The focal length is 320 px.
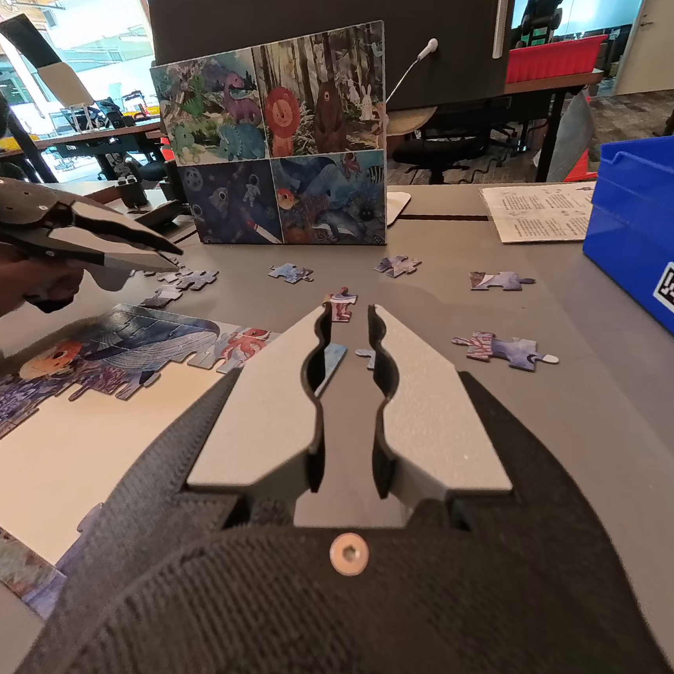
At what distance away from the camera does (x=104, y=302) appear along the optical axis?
1.338 feet

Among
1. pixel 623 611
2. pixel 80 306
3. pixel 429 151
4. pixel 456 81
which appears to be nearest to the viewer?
pixel 623 611

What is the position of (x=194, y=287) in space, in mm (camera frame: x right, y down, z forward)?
(-173, -60, 398)

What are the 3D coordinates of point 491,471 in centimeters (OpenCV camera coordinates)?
(3.3, 2.8, 6.5)

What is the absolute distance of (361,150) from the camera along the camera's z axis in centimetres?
37.1

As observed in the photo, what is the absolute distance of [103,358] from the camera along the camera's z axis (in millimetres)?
314

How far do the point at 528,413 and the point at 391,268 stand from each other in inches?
8.77

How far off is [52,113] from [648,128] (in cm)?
739.2

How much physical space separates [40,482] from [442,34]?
1.731 feet

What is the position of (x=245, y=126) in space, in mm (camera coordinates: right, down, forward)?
(-113, -265, 404)

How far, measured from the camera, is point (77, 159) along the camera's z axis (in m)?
4.515

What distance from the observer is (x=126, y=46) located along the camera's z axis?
4.936m

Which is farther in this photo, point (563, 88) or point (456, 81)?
point (563, 88)

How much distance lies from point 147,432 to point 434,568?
9.54 inches

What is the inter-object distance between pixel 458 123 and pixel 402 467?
1.978 m

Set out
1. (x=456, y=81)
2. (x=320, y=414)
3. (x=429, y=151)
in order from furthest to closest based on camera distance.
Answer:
(x=429, y=151) > (x=456, y=81) > (x=320, y=414)

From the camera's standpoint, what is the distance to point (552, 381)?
0.213 m

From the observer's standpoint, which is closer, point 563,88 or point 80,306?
point 80,306

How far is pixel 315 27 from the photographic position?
1.211 feet

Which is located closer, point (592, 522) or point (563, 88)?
point (592, 522)

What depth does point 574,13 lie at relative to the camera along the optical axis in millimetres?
4690

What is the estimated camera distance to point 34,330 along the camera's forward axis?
37.7 cm

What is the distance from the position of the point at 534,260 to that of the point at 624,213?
0.084 metres
